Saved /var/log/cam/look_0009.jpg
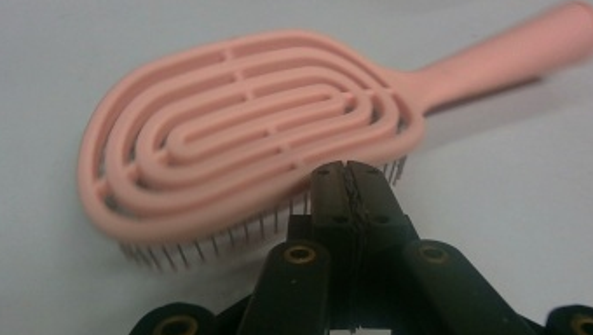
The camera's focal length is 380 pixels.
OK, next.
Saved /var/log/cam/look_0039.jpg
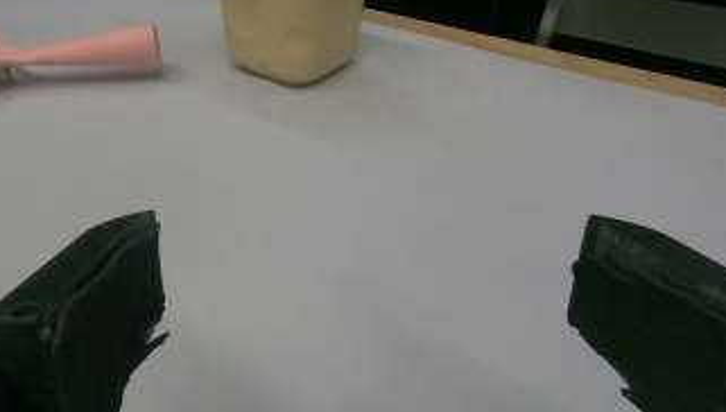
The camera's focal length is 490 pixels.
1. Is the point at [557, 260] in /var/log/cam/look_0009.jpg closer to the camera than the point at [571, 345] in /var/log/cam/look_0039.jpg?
yes
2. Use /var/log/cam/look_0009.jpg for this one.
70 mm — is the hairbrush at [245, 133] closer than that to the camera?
no
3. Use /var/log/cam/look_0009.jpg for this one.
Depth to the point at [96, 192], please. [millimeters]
110
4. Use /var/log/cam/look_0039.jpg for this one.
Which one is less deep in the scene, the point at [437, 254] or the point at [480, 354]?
point at [480, 354]
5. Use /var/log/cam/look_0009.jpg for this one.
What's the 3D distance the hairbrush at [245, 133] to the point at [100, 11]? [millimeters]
128
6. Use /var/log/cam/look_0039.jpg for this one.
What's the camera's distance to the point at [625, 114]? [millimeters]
352
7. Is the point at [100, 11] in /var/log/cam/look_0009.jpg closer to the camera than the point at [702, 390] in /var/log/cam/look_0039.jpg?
no
